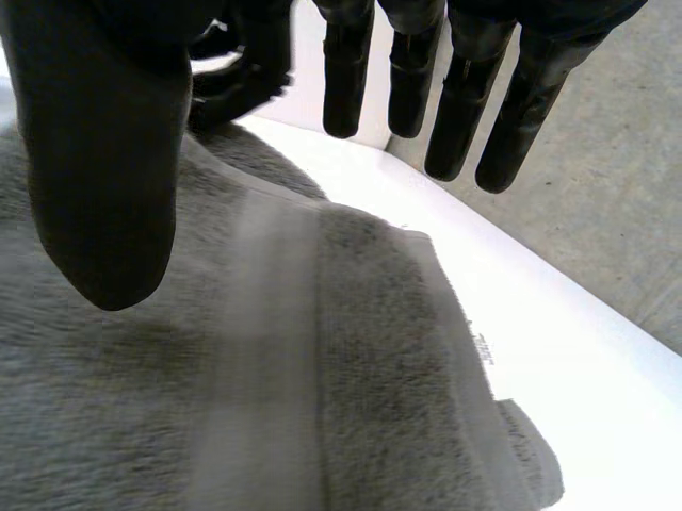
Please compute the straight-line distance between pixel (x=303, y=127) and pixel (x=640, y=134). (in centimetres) 52.2 centimetres
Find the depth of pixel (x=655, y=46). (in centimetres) 54.0 centimetres
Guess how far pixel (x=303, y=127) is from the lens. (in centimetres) 77.7 centimetres
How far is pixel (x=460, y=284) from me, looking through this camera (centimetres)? 41.9 centimetres
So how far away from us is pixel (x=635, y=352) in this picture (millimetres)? 451 millimetres
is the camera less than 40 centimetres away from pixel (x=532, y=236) no
